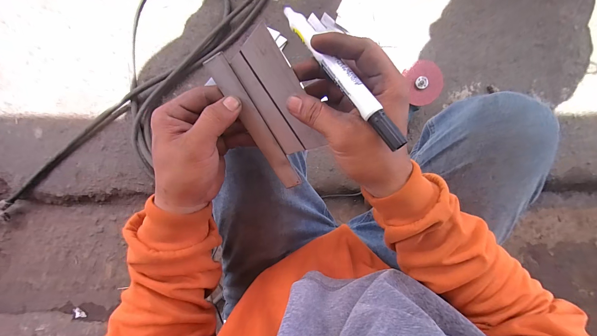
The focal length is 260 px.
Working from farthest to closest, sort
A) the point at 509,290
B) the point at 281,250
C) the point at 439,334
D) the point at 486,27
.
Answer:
the point at 486,27
the point at 281,250
the point at 509,290
the point at 439,334

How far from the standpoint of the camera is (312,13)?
678 mm

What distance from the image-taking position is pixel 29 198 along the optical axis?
718mm

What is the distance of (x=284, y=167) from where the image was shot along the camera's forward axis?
25.9cm

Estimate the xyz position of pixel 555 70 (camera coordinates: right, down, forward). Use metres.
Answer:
(0.670, -0.253, 0.673)

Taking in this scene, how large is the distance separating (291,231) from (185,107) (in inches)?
8.39

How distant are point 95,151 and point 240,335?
27.35 inches

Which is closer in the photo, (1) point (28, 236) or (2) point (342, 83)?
(2) point (342, 83)

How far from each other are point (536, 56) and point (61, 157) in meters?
1.27

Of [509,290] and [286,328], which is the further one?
[509,290]

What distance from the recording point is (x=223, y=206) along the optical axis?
1.062ft

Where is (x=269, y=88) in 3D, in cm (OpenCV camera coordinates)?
(-2.5, -6.8, 21.9)

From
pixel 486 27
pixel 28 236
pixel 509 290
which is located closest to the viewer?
pixel 509 290

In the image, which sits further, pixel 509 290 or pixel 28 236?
pixel 28 236

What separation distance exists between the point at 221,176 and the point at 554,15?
3.045 feet

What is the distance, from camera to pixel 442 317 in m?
0.23

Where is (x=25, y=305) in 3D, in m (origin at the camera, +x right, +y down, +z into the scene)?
(-0.793, 0.399, 0.752)

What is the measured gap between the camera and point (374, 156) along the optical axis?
7.82 inches

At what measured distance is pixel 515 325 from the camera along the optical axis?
0.753ft

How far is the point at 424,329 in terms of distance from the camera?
19.4 cm

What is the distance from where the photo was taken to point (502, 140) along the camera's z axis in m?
0.29

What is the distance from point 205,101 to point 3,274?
3.257 feet

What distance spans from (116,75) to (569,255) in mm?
1349
